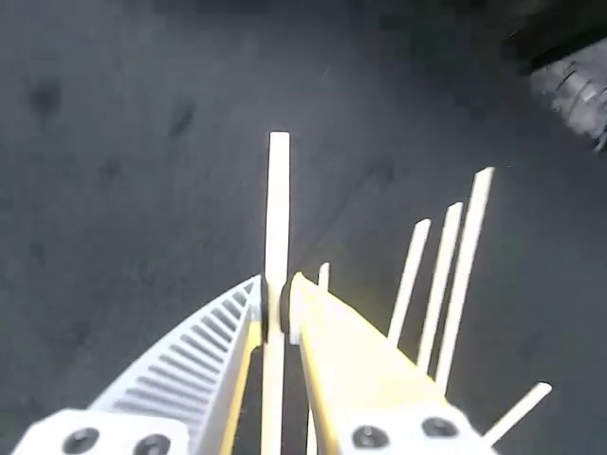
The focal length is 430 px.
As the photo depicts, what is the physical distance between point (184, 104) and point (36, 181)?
87 millimetres

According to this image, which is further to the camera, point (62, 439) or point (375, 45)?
point (375, 45)

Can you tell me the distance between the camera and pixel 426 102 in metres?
0.273

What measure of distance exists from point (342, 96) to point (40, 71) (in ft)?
0.546

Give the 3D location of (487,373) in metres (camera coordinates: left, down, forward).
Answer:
(-0.124, 0.097, 0.277)

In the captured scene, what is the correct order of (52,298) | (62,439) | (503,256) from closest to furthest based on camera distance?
(62,439) < (52,298) < (503,256)

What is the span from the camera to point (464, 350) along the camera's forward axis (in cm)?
27.4

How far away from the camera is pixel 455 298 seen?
27.4 cm

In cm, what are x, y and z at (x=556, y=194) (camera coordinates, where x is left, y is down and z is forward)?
(-17.6, -1.8, 29.0)

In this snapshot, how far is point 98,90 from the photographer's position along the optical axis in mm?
233

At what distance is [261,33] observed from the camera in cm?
25.2

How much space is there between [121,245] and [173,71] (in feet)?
0.327

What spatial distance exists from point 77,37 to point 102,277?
129mm

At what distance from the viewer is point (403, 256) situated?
0.877 ft

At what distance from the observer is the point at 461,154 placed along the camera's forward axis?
0.277 m

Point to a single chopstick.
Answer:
[277, 208]

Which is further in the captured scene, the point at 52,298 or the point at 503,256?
the point at 503,256

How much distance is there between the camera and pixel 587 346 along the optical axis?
29.4 centimetres
